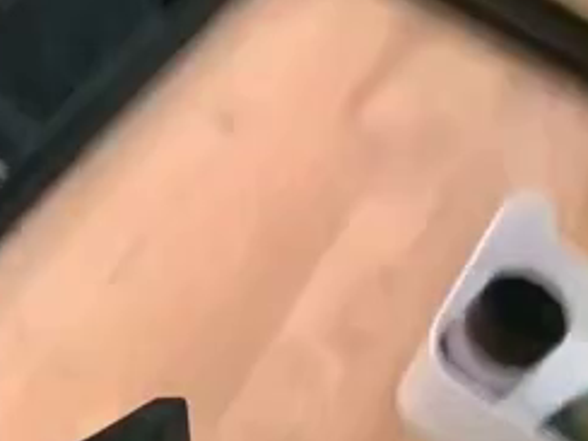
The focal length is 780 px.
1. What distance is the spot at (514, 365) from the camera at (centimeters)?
Maybe 36.1 centimeters.
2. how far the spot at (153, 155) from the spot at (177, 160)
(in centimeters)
I'd say 1.5 centimeters.
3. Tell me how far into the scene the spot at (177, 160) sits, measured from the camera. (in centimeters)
Around 50.3 centimeters.
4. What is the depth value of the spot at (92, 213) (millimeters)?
Depth: 467 millimeters.
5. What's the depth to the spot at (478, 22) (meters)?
0.651 meters from the camera.
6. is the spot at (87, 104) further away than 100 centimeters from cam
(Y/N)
N
